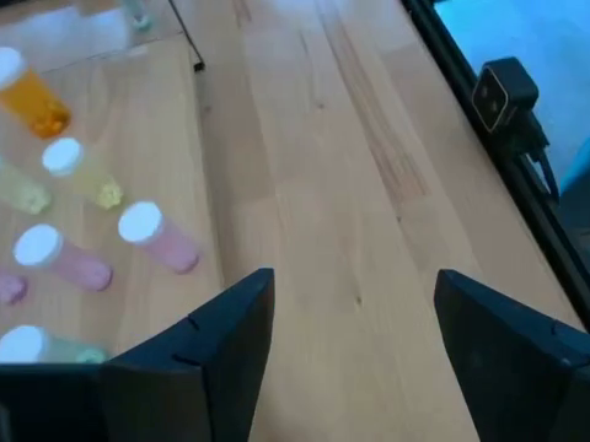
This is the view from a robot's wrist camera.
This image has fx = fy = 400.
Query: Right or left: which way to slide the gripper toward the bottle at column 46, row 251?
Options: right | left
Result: left
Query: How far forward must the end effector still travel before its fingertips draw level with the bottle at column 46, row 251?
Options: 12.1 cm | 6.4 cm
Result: 12.1 cm
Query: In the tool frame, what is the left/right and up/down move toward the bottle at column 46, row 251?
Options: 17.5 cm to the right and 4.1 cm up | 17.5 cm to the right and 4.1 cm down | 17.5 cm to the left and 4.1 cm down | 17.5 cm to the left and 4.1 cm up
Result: 17.5 cm to the left and 4.1 cm down
